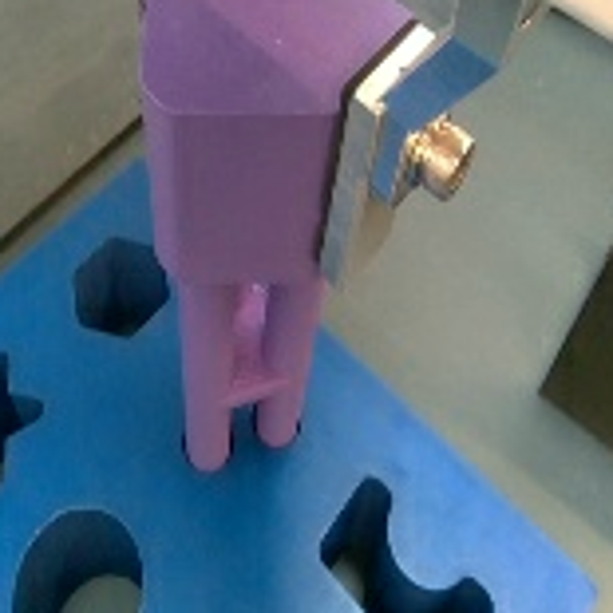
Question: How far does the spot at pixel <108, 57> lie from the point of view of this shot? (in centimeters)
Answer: About 37.1 centimeters from the camera.

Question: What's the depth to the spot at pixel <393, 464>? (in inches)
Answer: Somewhere near 9.2 inches.

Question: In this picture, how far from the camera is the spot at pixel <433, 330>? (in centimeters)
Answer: The depth is 33.0 centimeters.

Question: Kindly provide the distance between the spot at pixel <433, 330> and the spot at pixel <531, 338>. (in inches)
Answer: Close to 1.9 inches.

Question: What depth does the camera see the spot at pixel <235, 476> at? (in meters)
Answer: The spot at pixel <235, 476> sits about 0.225 meters away.

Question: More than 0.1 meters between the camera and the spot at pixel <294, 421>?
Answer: Yes.

